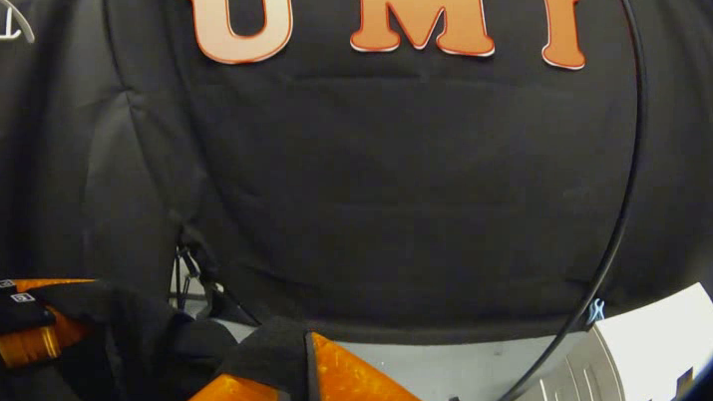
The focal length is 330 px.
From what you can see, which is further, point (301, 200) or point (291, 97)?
point (301, 200)

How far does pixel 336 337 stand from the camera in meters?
1.157

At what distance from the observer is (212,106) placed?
817 millimetres

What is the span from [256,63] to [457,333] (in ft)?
4.110

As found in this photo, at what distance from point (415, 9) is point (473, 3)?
6.51 inches

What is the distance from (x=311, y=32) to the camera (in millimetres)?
716

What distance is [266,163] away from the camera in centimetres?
88.6

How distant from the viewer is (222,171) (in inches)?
35.63

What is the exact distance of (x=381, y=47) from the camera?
0.723 metres

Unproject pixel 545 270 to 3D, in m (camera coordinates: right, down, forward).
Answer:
(0.680, 0.278, 0.955)

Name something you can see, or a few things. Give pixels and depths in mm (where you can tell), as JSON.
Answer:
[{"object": "black cloth", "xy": [276, 353]}, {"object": "black backdrop", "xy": [407, 200], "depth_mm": 891}, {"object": "white slotted hamper", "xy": [579, 393]}]

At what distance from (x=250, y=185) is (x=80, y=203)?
0.591 metres

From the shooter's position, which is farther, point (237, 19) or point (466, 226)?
point (466, 226)

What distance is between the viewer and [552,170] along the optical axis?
31.61 inches

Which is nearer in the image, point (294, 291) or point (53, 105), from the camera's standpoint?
point (53, 105)

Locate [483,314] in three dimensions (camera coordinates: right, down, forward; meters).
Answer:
(0.494, 0.477, 1.065)

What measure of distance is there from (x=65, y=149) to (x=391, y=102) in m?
0.973

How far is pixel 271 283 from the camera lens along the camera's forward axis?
109.5 centimetres
